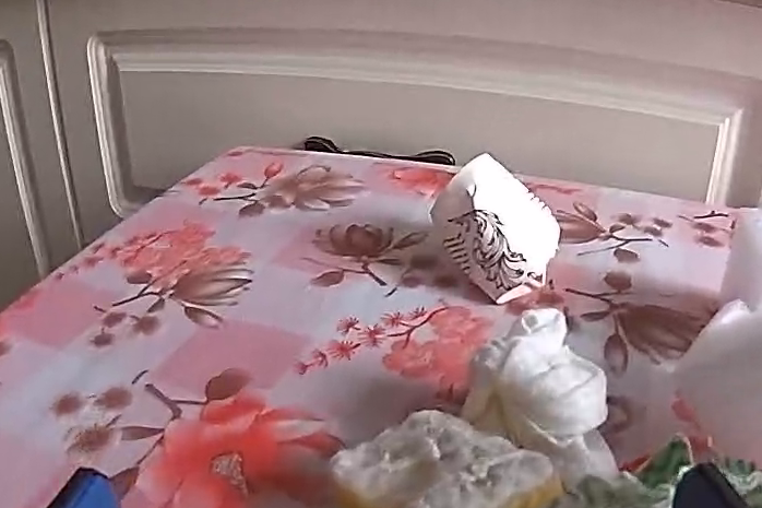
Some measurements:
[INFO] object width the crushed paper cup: 69mm
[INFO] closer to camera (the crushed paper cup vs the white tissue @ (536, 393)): the white tissue
